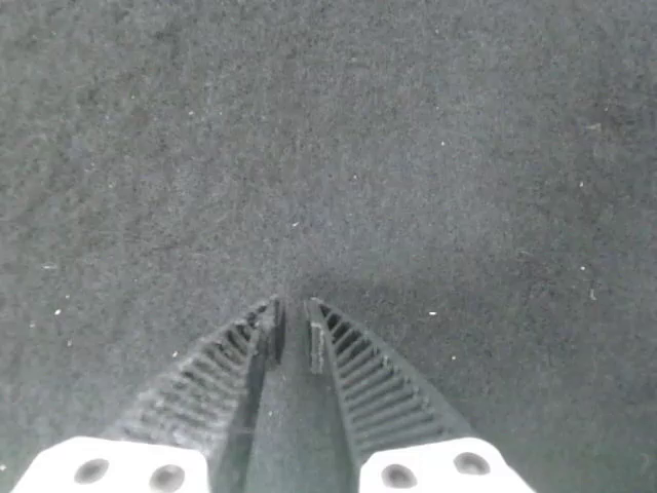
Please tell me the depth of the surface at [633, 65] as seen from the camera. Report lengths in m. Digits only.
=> 0.140
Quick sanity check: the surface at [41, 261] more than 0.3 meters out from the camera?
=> No.
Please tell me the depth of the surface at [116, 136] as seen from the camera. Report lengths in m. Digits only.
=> 0.136
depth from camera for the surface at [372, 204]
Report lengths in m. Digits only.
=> 0.137
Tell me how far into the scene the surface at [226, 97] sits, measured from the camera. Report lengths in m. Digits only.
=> 0.138
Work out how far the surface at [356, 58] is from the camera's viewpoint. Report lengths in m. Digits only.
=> 0.140
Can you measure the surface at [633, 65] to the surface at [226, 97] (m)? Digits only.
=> 0.123
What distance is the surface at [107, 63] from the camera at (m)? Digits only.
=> 0.138
